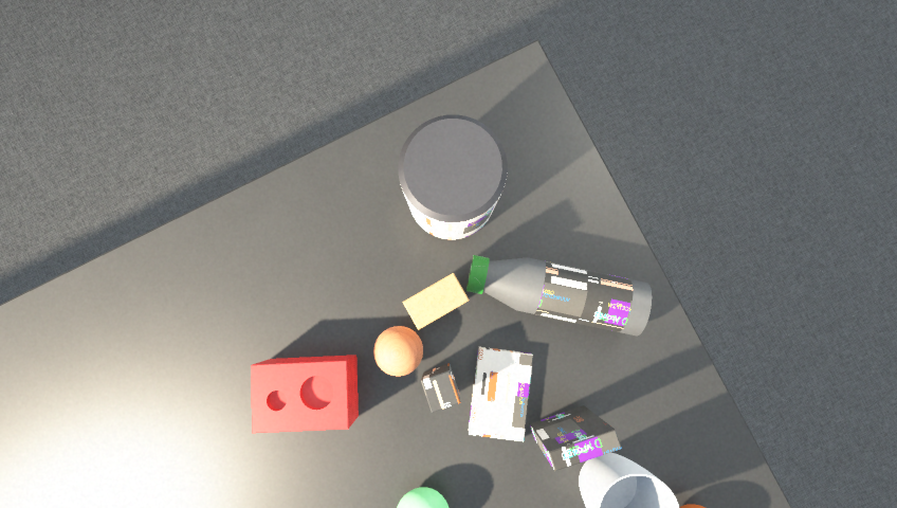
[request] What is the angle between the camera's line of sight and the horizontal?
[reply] approx. 85 degrees
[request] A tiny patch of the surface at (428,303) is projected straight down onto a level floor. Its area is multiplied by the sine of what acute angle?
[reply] approx. 90 degrees
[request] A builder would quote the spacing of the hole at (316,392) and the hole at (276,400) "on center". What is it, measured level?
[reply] approx. 0.03 m
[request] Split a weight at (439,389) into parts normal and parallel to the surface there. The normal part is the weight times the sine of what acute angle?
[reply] approx. 90 degrees
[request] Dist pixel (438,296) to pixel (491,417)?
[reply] approx. 0.13 m
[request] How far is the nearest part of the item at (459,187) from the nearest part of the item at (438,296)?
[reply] approx. 0.03 m
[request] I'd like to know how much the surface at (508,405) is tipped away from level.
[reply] approx. 0 degrees
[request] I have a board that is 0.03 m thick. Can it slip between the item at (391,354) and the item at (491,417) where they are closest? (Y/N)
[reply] Y
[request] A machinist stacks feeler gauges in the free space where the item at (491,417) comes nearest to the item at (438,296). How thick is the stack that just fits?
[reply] approx. 0.04 m
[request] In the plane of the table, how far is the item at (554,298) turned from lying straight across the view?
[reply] approx. 12 degrees
